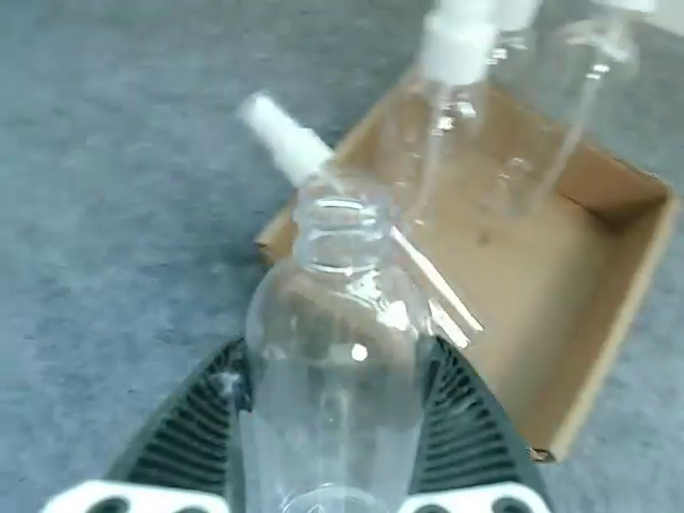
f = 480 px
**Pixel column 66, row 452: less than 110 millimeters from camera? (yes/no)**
No

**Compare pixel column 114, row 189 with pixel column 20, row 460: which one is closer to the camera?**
pixel column 20, row 460

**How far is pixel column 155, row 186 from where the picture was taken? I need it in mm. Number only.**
266

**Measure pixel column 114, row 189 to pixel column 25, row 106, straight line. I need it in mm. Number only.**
82

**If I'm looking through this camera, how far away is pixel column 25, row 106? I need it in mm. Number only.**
280

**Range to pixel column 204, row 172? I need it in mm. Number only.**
272

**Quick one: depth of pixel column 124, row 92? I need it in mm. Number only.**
291

